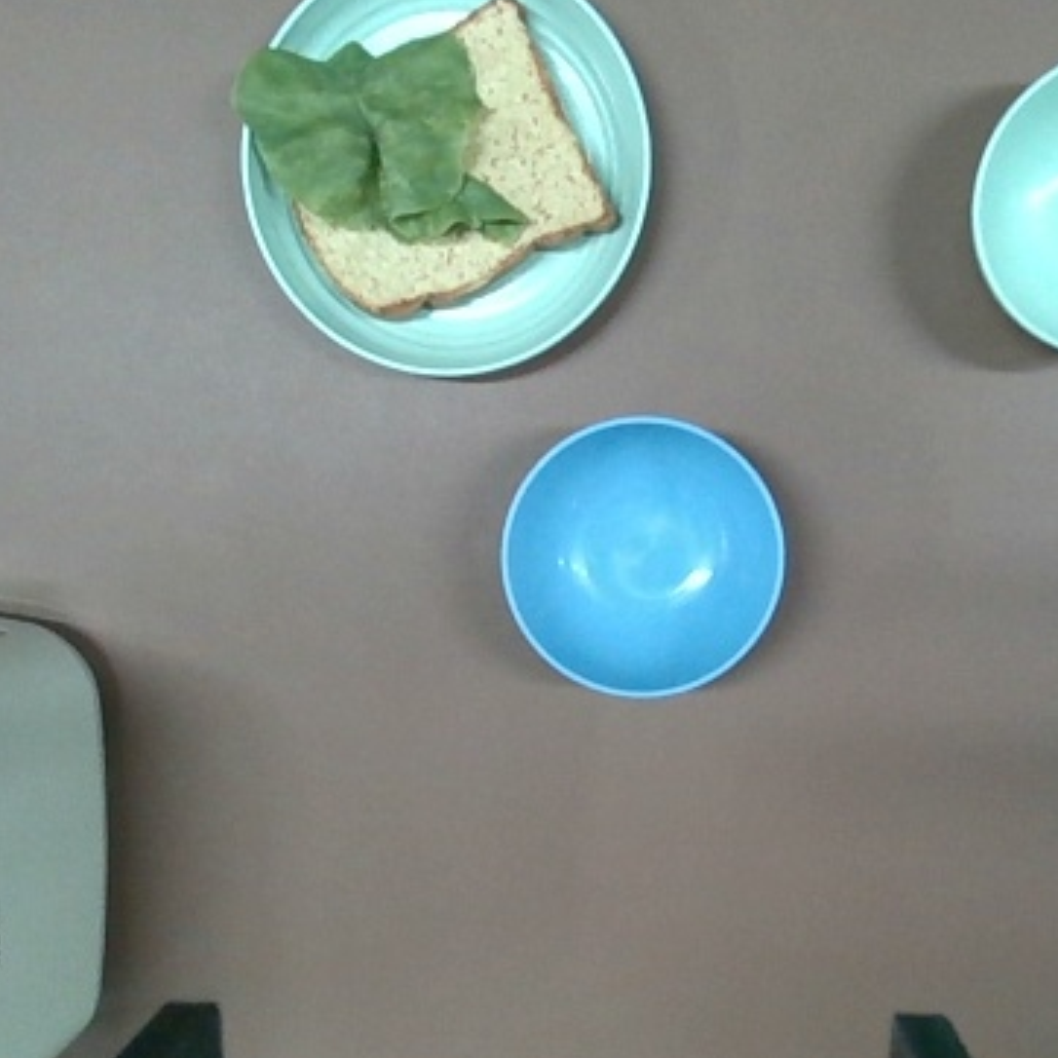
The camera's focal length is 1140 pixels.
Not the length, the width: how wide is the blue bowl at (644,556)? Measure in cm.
13.8

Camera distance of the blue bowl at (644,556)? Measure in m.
0.589

